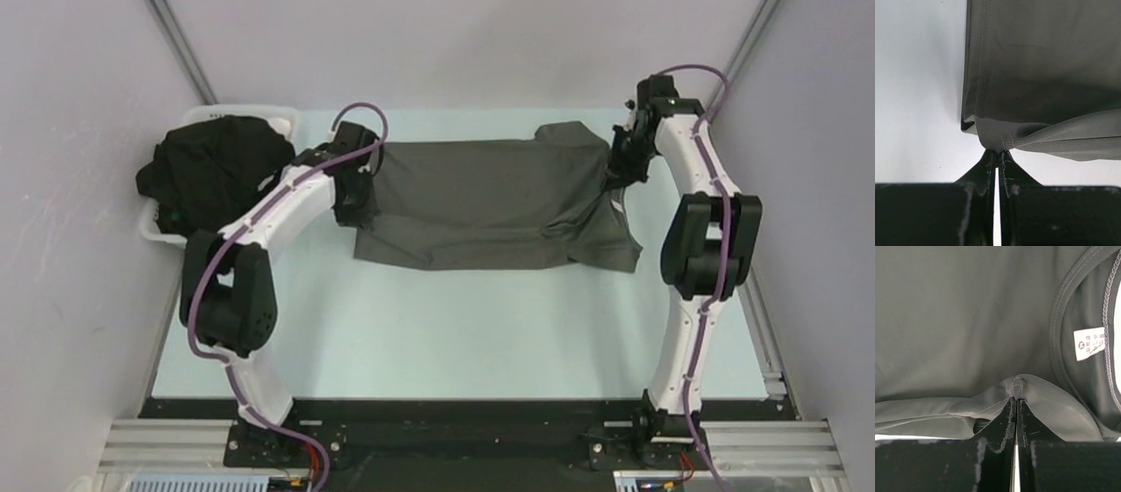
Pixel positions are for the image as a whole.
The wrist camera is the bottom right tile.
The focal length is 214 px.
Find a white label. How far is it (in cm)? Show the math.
Pixel: (1088, 344)
Edges: (1088, 329), (1092, 355)
Apparent size = √((1092 − 1088)² + (355 − 329)²) = 26 px
Real size ≈ 2.4 cm
Distance = focal length × real size ÷ apparent size = 214 × 2.4 ÷ 26 = 19.8 cm
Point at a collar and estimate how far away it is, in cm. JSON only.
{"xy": [1081, 330], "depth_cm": 18.2}
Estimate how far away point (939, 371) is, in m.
0.27
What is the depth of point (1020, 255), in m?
0.18
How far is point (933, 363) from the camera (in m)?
0.27
